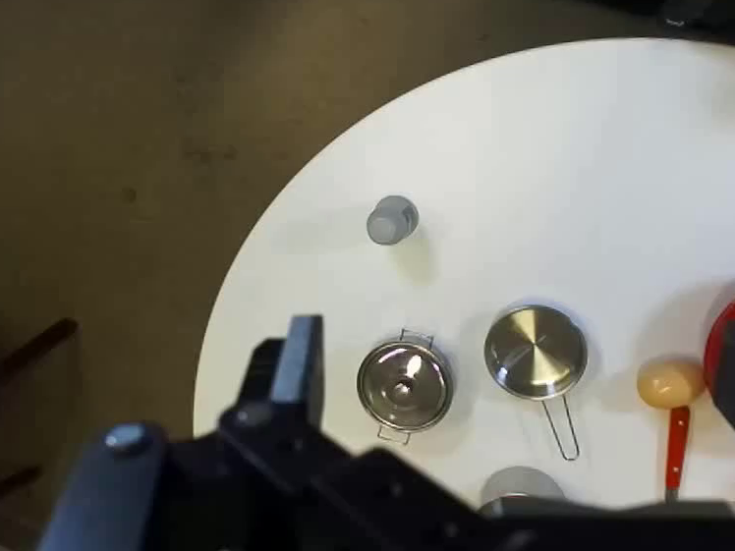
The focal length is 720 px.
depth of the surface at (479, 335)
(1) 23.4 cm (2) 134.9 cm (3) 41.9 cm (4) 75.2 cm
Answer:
(4)
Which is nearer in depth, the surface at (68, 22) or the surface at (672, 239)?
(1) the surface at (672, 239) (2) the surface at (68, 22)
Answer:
(1)
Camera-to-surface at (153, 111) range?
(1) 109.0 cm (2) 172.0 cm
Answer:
(2)
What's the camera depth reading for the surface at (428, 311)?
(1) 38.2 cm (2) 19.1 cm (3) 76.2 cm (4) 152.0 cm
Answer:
(3)
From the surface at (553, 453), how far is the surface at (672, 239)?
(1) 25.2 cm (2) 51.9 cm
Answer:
(1)
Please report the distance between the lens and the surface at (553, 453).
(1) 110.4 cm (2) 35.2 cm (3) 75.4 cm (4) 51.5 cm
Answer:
(3)
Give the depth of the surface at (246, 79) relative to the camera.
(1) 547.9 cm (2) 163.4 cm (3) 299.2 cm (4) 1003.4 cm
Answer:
(2)
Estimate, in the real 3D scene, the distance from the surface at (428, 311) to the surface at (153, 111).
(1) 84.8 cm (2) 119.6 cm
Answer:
(2)
